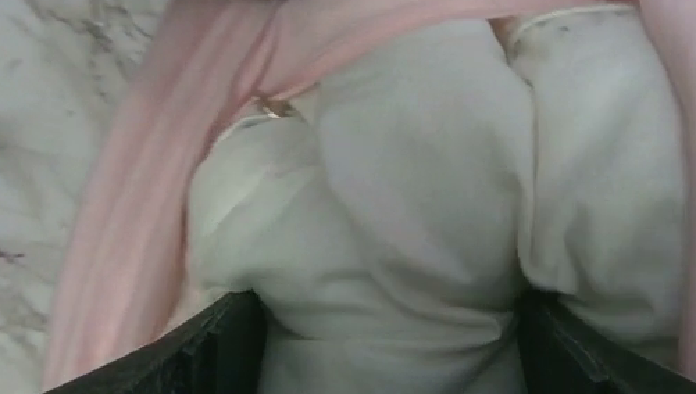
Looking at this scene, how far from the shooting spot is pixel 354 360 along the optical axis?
130mm

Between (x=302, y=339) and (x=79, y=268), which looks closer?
(x=302, y=339)

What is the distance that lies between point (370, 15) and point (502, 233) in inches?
2.63

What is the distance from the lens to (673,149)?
0.401 ft

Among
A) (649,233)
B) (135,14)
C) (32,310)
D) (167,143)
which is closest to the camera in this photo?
(649,233)

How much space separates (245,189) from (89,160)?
0.540 ft

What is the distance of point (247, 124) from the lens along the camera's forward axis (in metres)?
0.15

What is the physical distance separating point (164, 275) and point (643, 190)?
122 millimetres

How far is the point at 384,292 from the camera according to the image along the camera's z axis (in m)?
0.13

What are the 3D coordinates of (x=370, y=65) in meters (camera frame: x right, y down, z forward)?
(0.006, -0.031, 0.143)

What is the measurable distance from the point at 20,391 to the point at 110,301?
19.1 cm

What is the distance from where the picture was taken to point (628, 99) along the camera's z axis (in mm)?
125

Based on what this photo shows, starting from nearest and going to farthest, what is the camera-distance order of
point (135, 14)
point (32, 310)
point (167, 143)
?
point (167, 143) → point (135, 14) → point (32, 310)

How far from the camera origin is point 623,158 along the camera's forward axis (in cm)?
12.2

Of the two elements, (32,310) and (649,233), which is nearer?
(649,233)

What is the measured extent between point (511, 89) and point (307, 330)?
0.07 m

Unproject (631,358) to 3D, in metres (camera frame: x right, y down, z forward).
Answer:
(0.046, 0.026, 0.091)

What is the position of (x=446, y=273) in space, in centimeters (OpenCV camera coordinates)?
(2.1, 1.6, 12.6)

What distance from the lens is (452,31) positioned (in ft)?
0.47

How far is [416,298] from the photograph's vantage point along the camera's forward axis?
12.9 cm

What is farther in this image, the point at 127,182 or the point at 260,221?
the point at 127,182

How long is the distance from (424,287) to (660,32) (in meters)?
0.08

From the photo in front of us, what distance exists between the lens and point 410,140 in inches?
5.15
